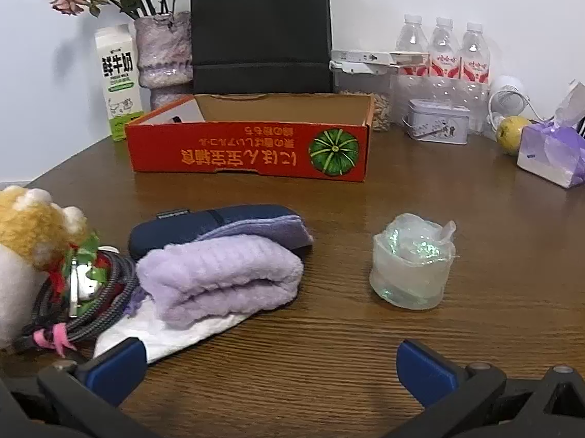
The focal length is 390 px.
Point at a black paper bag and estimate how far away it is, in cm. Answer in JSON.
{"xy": [261, 29], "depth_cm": 58.7}
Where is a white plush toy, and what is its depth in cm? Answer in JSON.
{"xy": [26, 233], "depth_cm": 22.4}
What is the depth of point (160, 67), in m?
0.646
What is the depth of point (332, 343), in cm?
23.5
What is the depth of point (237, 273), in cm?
22.6
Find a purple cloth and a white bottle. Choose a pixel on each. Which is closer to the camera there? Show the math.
Purple cloth: at (241, 273), depth ≈ 22.8 cm
White bottle: at (445, 61), depth ≈ 59.2 cm
Compare the depths: 22.8 < 59.2
Closer to the camera: purple cloth
